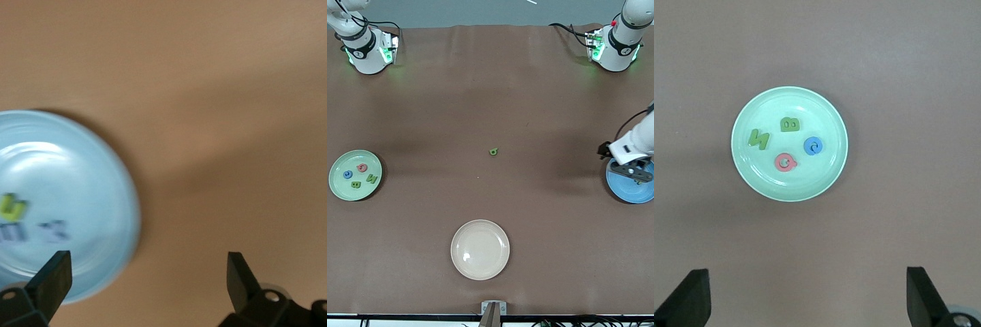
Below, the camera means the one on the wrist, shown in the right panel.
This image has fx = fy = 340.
1. alignment move for the green plate @ x=790, y=143 in mm? Answer in a sentence.
For the TCP to aim directly at the green plate @ x=790, y=143, the required in-plane correction is 56 millimetres left and 25 millimetres up.
2. From the fingertips, how far forward (along the gripper axis) is the green plate @ x=790, y=143 in mm? Answer in a sentence.
The along-axis distance from the fingertips to the green plate @ x=790, y=143 works out to 432 millimetres.
